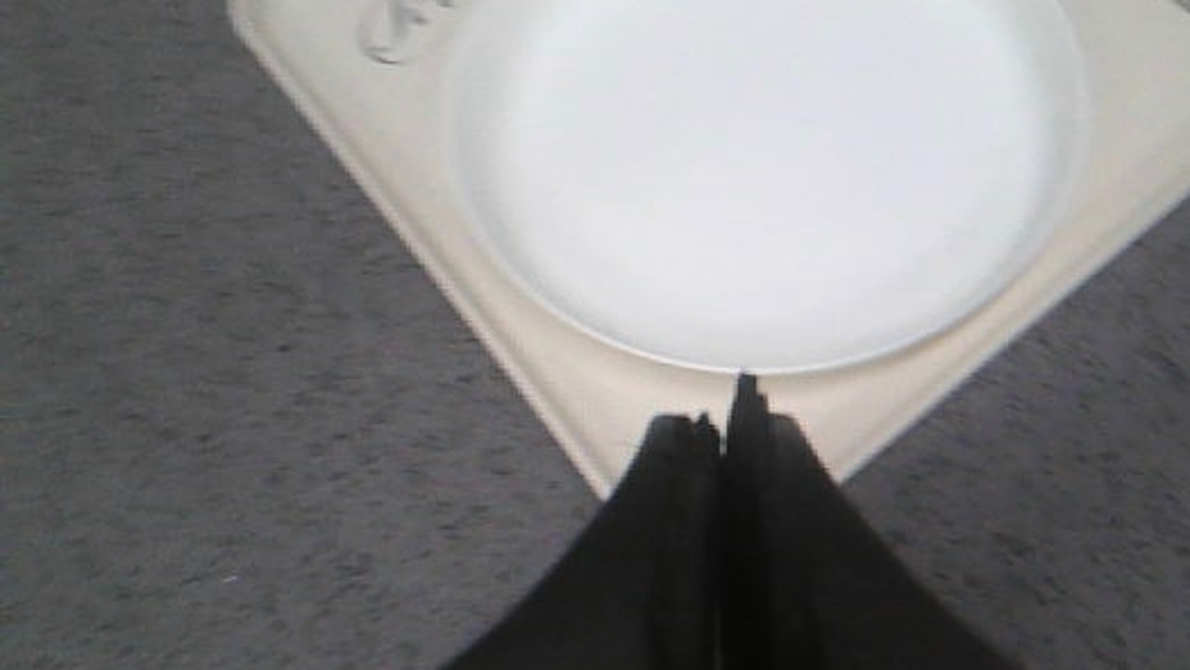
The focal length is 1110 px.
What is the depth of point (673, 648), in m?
0.07
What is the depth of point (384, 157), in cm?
34.7
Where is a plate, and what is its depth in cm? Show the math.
Location: (768, 105)
Endpoints: (448, 114), (1086, 114)
Span in pixels = 1086 - 448 = 638 px
Real span ~ 18.3 cm
Distance = focal length * real span / span in pixels = 1110 * 18.3 / 638 = 31.8 cm
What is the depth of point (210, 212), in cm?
34.5
